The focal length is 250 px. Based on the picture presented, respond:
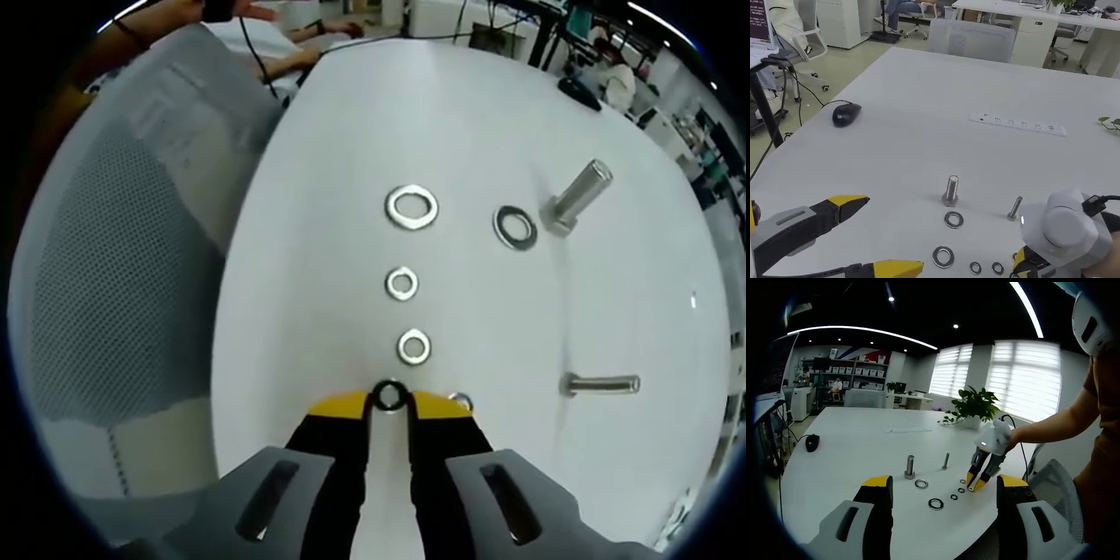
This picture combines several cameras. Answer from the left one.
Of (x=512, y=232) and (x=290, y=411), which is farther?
(x=512, y=232)

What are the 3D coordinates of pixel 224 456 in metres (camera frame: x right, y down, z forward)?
(-0.104, 0.112, 0.106)

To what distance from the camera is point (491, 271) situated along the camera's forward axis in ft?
0.47

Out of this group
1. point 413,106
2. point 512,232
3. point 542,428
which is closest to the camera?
point 542,428

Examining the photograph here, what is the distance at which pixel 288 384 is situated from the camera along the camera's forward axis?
0.405 ft

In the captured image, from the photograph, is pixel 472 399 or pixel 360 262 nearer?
pixel 472 399

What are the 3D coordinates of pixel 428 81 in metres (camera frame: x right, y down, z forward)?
(0.054, -0.244, 0.217)

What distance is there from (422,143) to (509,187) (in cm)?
7.9

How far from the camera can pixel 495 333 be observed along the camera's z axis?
13.1 centimetres

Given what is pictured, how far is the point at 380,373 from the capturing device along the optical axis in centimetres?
12.6

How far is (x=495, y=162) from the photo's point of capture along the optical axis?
17.1cm

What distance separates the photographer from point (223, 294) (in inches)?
5.48

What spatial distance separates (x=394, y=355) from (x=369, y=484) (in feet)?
0.26

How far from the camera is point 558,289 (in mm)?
138

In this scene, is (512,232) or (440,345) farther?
(512,232)

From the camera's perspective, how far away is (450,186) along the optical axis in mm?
162

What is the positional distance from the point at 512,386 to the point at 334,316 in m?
0.11

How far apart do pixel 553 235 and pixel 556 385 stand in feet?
0.35

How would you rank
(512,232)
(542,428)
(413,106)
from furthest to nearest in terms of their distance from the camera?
1. (413,106)
2. (512,232)
3. (542,428)

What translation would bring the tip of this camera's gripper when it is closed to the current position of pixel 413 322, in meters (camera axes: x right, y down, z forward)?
(0.013, -0.041, 0.008)

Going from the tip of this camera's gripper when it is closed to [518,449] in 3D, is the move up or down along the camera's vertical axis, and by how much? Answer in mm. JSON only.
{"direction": "down", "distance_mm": 37}

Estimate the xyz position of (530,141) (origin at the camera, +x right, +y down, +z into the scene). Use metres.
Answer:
(0.149, -0.144, 0.185)

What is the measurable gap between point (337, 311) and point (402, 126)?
167 mm

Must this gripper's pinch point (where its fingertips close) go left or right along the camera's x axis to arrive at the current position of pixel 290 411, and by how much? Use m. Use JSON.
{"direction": "left", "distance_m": 0.056}

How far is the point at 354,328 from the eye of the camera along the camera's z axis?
0.437ft

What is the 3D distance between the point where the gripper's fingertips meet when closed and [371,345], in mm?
31

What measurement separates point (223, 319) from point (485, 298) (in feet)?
0.54
